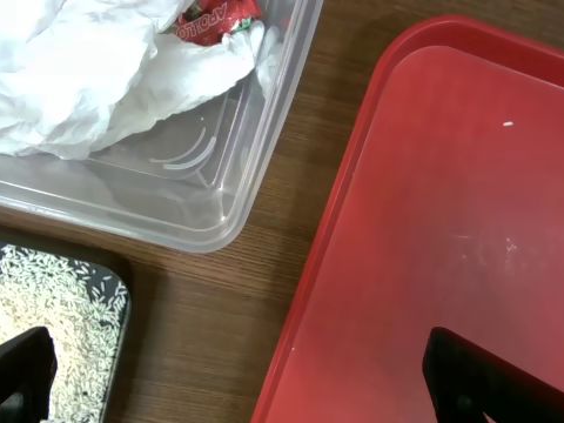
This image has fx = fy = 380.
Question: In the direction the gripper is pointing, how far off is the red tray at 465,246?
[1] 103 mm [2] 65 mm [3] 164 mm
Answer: 3

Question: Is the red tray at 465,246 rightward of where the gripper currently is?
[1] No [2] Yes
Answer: 2

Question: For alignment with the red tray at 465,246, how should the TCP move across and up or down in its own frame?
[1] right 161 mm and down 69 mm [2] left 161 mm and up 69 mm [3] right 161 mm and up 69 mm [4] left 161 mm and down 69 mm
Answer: 1

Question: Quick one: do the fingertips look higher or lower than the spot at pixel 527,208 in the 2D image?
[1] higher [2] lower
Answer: 2

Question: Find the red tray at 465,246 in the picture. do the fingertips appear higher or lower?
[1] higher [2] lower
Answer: 2

